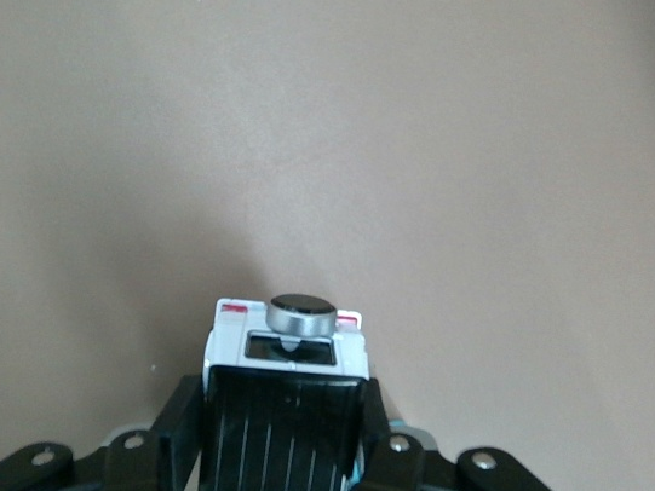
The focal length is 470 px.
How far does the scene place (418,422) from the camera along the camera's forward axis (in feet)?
1.099

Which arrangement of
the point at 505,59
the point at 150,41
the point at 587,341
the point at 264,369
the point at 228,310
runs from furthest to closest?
the point at 587,341 > the point at 505,59 > the point at 150,41 > the point at 228,310 > the point at 264,369

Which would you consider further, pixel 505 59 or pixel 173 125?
pixel 505 59

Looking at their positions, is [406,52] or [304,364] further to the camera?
[406,52]

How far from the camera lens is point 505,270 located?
0.338m

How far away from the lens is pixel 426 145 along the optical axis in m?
0.318

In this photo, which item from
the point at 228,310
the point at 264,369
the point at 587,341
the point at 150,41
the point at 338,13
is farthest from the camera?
the point at 587,341

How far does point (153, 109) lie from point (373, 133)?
140 millimetres

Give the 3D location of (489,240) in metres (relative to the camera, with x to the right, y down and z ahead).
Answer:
(0.114, -0.004, 0.333)

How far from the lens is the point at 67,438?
28.7cm

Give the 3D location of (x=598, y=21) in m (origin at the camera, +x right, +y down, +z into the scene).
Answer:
(0.195, -0.162, 0.336)

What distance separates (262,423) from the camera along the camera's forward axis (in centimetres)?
12.5

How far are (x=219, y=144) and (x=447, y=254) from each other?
170mm

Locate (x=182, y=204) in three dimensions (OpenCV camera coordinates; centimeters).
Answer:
(-9.1, -2.5, 28.9)

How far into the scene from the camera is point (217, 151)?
290 millimetres

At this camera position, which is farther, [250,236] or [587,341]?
[587,341]

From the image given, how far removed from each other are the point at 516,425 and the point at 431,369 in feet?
0.271

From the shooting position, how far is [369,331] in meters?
0.321

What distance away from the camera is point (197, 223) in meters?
0.292

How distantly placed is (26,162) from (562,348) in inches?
15.13

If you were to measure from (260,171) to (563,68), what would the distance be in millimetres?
228

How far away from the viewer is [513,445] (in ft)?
1.158

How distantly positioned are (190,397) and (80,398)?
0.623ft
